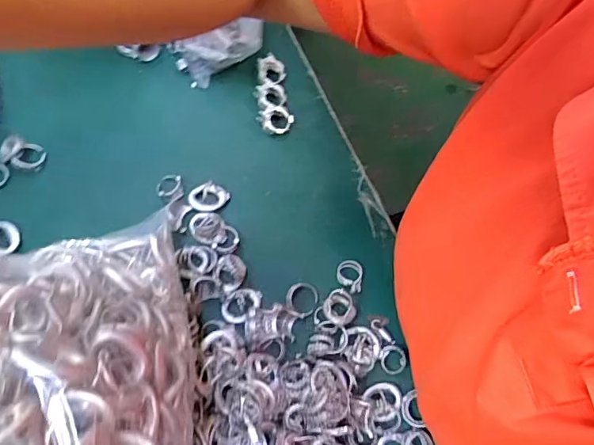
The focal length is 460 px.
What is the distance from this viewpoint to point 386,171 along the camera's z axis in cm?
115.1

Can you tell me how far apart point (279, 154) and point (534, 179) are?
0.29 meters

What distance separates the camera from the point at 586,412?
0.661 ft

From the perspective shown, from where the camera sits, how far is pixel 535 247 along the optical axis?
0.21 metres

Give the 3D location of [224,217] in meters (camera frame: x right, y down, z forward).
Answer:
(-0.069, -0.005, 0.437)

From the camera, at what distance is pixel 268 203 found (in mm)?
441

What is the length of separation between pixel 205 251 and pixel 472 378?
0.25 meters

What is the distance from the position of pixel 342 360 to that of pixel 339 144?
211mm

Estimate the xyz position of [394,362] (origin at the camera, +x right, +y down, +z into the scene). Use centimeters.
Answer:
(8.4, 12.0, 39.3)

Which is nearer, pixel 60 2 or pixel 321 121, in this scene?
pixel 60 2

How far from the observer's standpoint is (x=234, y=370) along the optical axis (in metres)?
0.36

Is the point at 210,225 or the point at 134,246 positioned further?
the point at 210,225

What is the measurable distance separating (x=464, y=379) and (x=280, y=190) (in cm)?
24.9

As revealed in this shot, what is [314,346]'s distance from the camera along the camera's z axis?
38.4 centimetres

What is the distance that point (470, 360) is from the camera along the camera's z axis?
24.6 centimetres

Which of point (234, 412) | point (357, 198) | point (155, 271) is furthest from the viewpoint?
point (357, 198)

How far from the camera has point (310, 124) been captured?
1.552 ft

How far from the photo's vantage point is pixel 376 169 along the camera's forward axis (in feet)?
3.85

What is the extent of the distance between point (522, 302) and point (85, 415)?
202mm

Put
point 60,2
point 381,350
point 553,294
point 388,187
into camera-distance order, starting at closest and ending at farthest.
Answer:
point 60,2 < point 553,294 < point 381,350 < point 388,187

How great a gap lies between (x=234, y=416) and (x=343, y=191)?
0.735ft

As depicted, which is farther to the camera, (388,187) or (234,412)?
(388,187)

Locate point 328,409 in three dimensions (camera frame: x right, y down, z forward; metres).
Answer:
(0.024, 0.143, 0.349)
